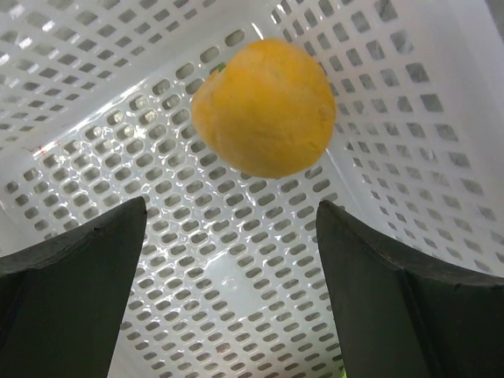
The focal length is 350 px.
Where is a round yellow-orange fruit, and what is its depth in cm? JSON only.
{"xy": [264, 110], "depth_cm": 13.0}
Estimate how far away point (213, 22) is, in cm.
17.1
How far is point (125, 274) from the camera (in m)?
0.126
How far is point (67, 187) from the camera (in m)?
0.202
